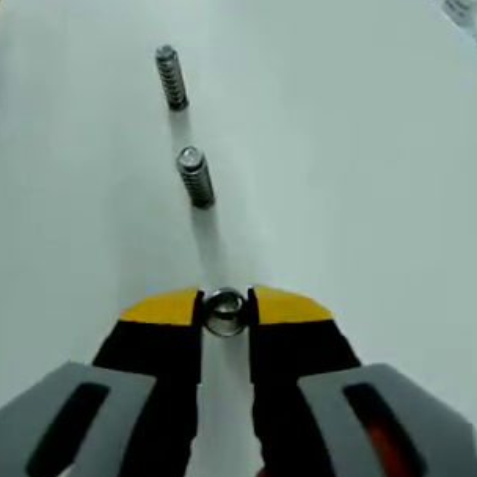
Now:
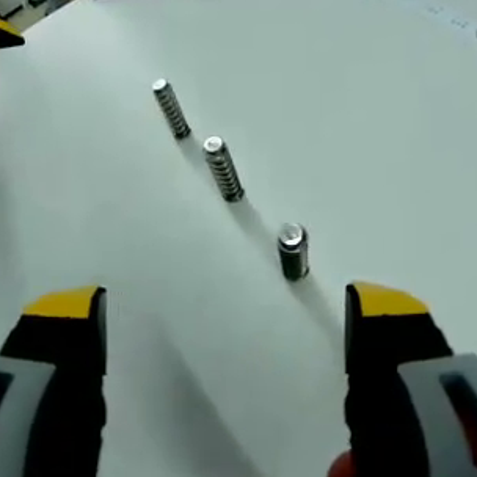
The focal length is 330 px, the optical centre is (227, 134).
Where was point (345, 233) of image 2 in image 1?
[301, 289]
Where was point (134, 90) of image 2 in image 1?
[154, 28]
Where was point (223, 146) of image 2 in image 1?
[202, 161]
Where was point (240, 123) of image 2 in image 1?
[245, 117]
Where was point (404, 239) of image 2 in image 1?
[355, 319]
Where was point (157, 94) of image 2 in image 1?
[159, 62]
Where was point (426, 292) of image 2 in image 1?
hidden
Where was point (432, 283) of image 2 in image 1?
hidden
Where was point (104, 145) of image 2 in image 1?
[98, 85]
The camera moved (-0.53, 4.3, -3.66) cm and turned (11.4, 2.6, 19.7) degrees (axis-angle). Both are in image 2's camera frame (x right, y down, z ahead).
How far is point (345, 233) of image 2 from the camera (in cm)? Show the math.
Same point in image 1: (301, 289)
Lens distortion: too large to triangulate
Depth ~ 19.8 cm
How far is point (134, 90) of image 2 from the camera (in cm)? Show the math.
Same point in image 1: (154, 28)
Lens distortion: too large to triangulate
Depth ~ 35.2 cm
